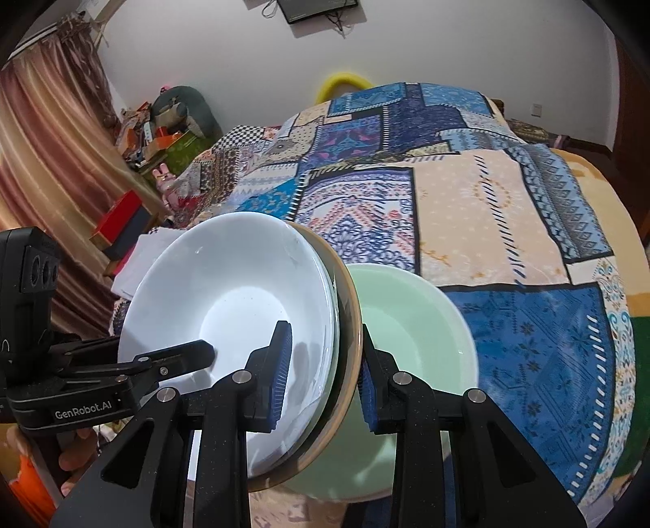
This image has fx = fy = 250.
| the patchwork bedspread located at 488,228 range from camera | 8.8 in |
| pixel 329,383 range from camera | 3.3 in |
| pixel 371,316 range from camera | 7.9 in |
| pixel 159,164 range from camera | 49.7 in |
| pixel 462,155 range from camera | 11.4 in |
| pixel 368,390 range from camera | 3.1 in |
